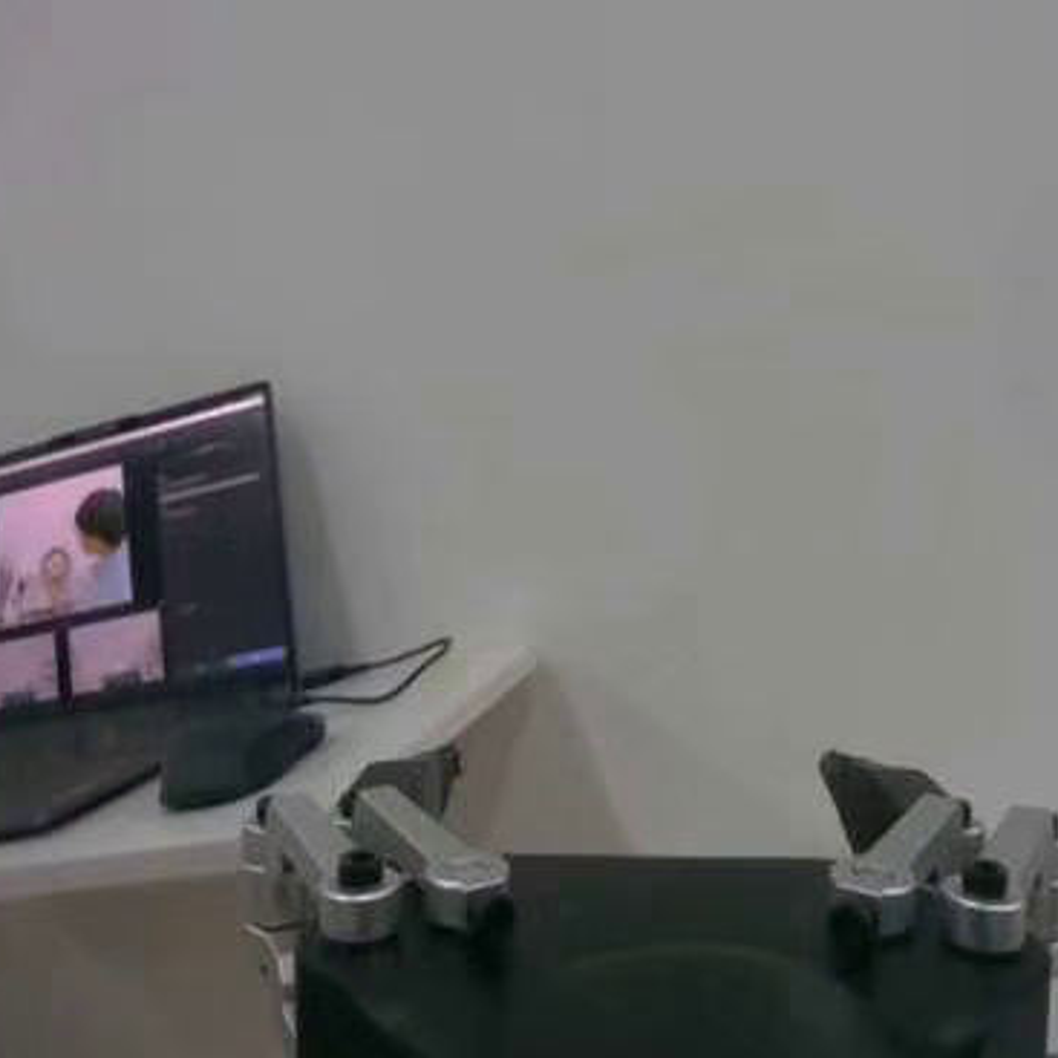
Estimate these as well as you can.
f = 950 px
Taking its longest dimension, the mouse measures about 8.0 centimetres.
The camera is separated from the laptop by 76.9 centimetres.
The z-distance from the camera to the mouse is 49.1 centimetres.
